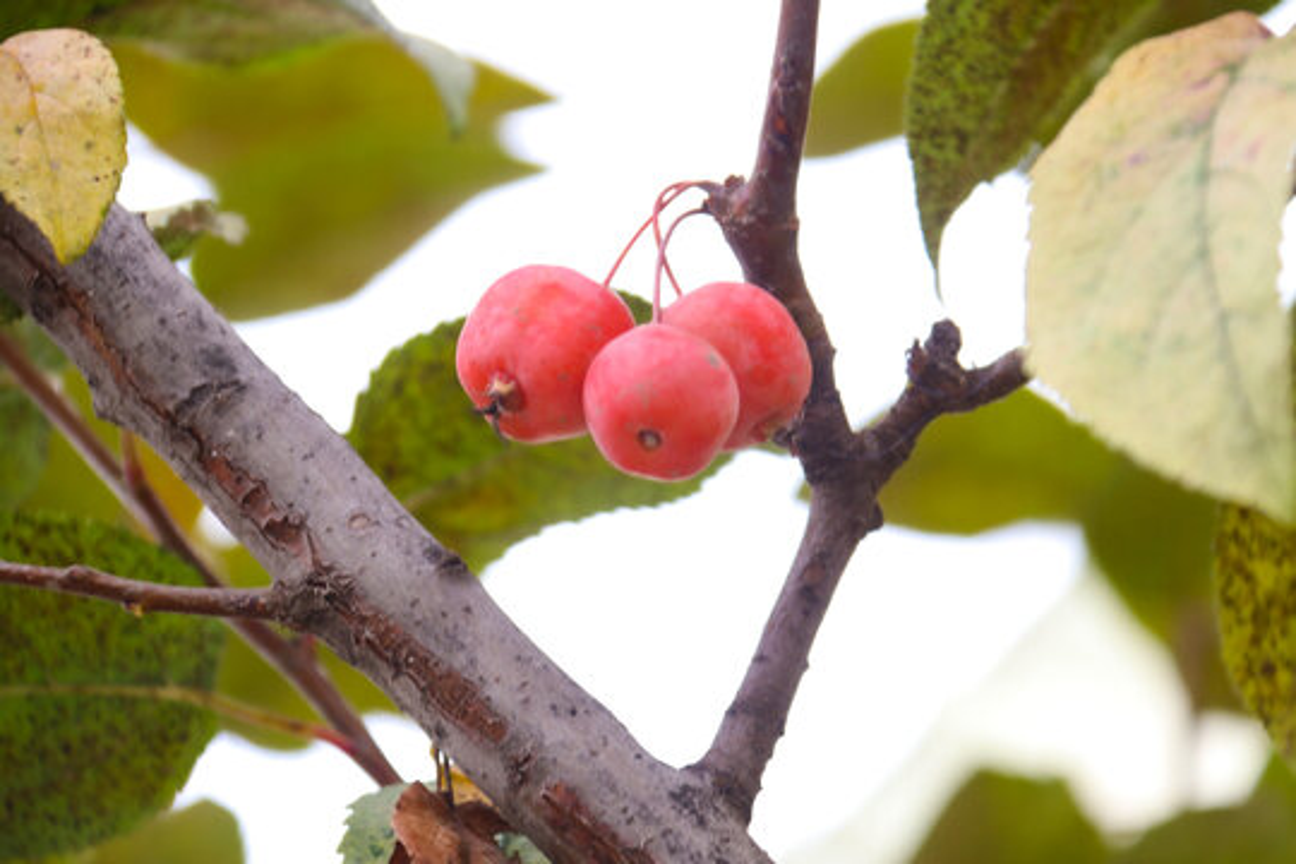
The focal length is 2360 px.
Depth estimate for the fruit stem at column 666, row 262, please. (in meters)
0.350 meters or so.
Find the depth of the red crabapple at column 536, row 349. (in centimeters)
About 31.5 centimeters.
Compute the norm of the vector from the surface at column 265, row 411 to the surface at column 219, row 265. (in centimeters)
16.1 centimeters
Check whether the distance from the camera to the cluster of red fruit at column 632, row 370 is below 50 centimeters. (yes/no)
Yes
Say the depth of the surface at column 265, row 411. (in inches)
That's 12.0 inches.
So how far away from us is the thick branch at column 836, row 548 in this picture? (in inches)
It's 12.4 inches away.
